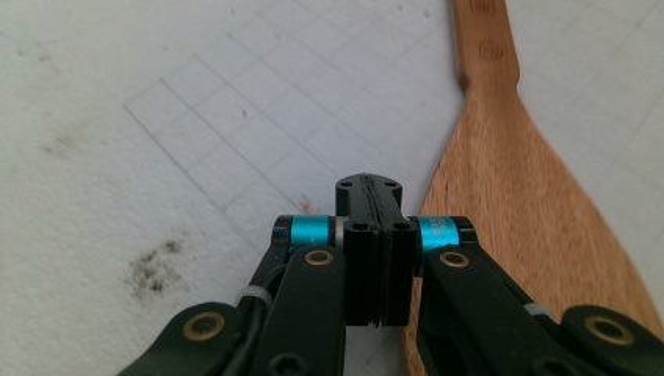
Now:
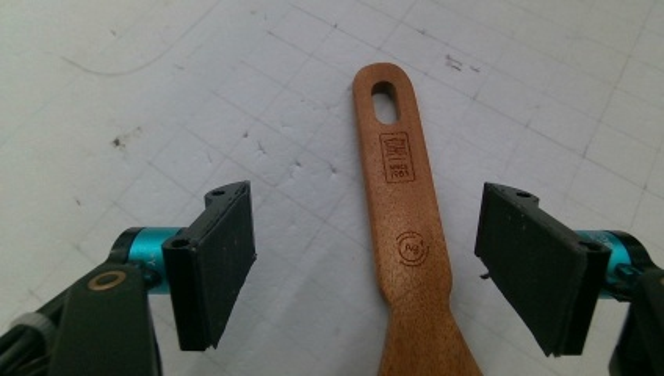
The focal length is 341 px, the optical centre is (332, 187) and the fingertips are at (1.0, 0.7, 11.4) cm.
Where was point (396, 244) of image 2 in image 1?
[477, 46]
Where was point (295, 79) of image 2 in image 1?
out of view
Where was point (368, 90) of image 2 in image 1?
out of view
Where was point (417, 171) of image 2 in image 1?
[495, 8]
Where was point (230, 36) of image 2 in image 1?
out of view
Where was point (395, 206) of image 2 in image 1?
[478, 25]
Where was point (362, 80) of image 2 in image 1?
out of view
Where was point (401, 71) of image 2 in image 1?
out of view
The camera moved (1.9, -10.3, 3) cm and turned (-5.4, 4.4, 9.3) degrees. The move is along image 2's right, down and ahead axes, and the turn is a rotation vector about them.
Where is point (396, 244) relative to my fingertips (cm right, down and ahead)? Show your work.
In image 1: (477, 46)
Lens distortion: small
Without the rotation = (477, 46) rotated by (5.4, -4.4, -9.3) degrees = (426, -9)
Parallax in y = -9 - 244 = -253 px
Pixels from centre = -9 - 187 = -196 px
Depth = (focal length * move down - pixels from centre * move ahead) / parallax = (341 * (-10.3) - (-196) * 3) / (-253) = (-3512.3 - (-588)) / (-253) = -2924.3 / (-253) = 11.6 cm
Right of the camera = (x - centre x) * depth / focal length = (396 - 332) * 11.6 / 341 = 2.2 cm
Down from the camera = (y - centre y) * depth / focal length = (244 - 187) * 11.6 / 341 = 1.9 cm
From the fingertips = (right, down, depth) - fingertips = (2.2, 1.9, 11.6) - (1.0, 0.7, 11.4) = (1.2, 1.2, 0.2) cm
Is that point where the fingertips would close? maybe
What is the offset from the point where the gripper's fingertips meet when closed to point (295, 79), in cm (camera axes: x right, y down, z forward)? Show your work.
In image 1: out of view, so can't triangulate
Depth: about 14.8 cm
Right of the camera = (x - centre x) * depth / focal length = (295 - 332) * 14.8 / 341 = -1.6 cm
Down from the camera = (y - centre y) * depth / focal length = (79 - 187) * 14.8 / 341 = -4.7 cm
From the fingertips = (right, down, depth) - fingertips = (-1.6, -4.7, 14.8) - (1.0, 0.7, 11.4) = (-2.6, -5.4, 3.4) cm
Is that point where the fingertips would close? no
